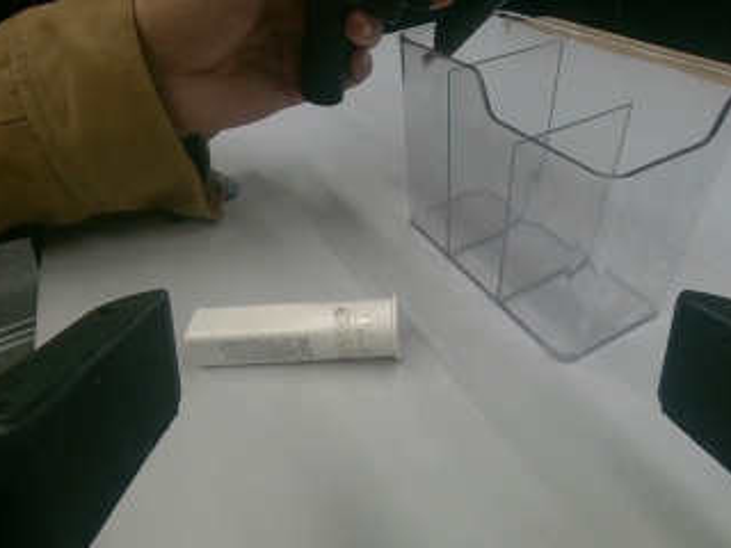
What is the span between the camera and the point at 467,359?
207 millimetres

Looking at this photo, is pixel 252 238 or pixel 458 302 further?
pixel 252 238

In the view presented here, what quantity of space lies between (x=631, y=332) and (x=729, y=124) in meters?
0.090

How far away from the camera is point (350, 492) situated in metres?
0.168

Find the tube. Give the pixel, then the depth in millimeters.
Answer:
(293, 334), 200 millimeters

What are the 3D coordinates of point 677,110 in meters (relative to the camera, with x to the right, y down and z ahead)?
(0.114, -0.060, 0.180)

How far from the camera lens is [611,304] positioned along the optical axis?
0.622 feet

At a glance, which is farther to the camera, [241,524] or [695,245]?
[695,245]

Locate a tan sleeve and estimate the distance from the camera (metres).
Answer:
(19, 126), 0.242 metres

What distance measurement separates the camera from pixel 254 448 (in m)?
0.183

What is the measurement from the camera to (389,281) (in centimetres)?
24.9

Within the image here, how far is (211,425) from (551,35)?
219 mm

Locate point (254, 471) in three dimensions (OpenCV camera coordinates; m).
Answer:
(-0.039, 0.070, 0.177)

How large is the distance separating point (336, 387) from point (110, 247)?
176mm

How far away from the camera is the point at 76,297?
259 mm

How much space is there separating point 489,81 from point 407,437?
0.147 meters

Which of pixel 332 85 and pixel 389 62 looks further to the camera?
pixel 389 62

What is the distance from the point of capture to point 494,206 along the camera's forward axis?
202 millimetres

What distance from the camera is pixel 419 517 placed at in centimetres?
16.0
